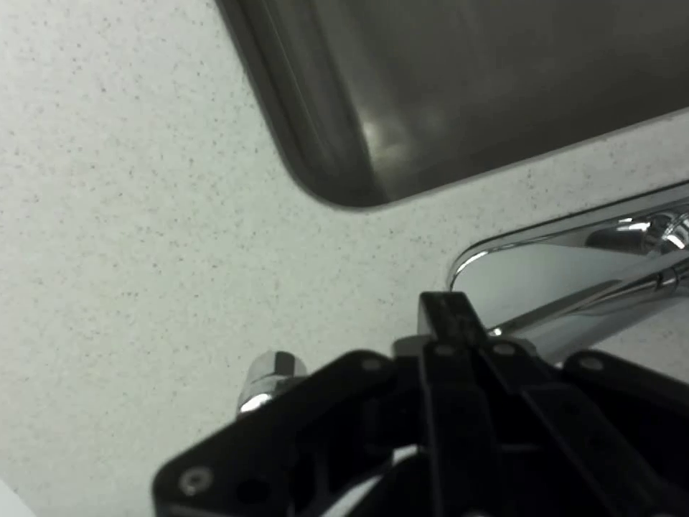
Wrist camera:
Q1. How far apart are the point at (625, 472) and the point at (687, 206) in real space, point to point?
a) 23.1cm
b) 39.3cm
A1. a)

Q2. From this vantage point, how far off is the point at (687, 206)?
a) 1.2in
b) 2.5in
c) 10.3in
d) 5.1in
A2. c)

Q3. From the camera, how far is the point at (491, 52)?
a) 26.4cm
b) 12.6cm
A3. a)

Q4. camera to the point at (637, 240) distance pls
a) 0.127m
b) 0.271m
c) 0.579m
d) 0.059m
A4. b)

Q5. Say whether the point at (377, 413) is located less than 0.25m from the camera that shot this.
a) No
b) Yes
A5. b)

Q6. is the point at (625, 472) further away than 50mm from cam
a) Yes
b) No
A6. a)

